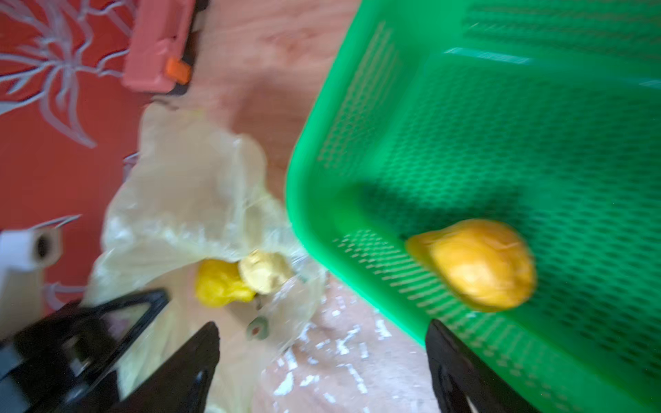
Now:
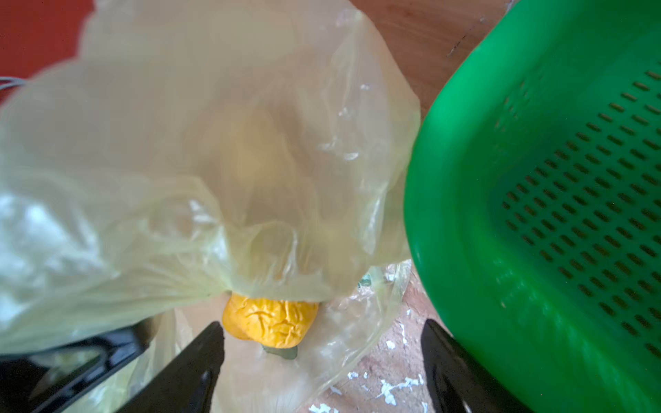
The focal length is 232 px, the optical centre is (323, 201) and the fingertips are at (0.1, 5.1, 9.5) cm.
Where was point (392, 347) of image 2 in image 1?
[337, 314]
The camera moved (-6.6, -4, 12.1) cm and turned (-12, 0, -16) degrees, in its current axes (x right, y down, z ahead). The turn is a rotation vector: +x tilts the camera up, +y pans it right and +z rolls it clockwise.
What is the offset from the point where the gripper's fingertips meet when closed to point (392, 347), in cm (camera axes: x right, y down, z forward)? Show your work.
Match in image 1: (337, 314)
Lens distortion: small
Without the rotation = (337, 314) rotated by (12, 0, 16) degrees = (313, 259)
Parallax in y = 259 - 347 = -88 px
Pixels from centre = 259 - 201 = 58 px
Depth = (focal length × move down - pixels from centre × move ahead) / parallax = (232 × (-4) - 58 × 12.1) / (-88) = (-928 - 701.8) / (-88) = -1629.8 / (-88) = 18.5 cm
Right of the camera ≈ 5.5 cm
Down from the camera ≈ 10.9 cm
Offset = (right, down, depth) - fingertips = (5.5, 10.9, 18.5) - (0.1, 5.1, 9.5) = (5.4, 5.8, 9.0) cm
Between the fingers? no
